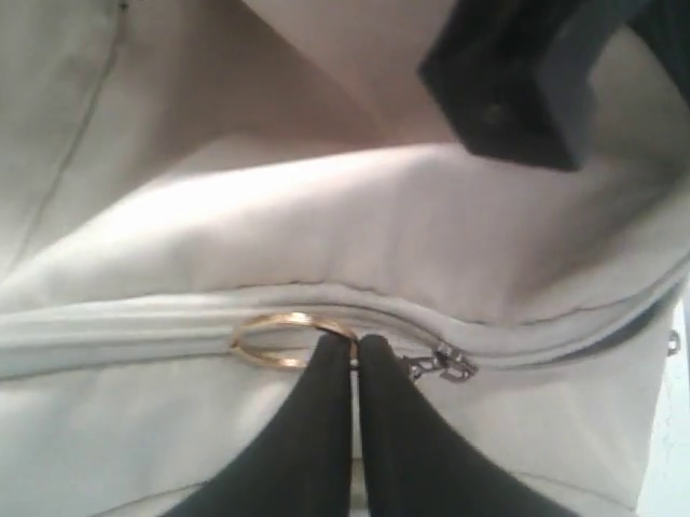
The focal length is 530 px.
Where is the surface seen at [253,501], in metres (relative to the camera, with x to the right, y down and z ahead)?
(-0.010, 0.031, 0.062)

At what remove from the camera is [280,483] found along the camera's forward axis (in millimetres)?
66

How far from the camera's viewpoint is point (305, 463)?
0.070m

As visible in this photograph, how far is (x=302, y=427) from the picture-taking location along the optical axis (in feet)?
0.264

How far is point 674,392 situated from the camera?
0.445 metres

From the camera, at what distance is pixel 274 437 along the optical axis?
7.9 centimetres

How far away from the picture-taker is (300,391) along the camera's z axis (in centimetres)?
9.1

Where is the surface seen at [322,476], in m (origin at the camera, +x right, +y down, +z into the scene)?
(-0.003, 0.030, 0.068)

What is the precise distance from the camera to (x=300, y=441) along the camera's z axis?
77 millimetres

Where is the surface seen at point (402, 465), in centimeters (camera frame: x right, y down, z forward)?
(0.8, 3.0, 6.9)

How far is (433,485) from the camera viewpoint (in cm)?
6.4

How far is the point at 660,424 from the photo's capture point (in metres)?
0.433
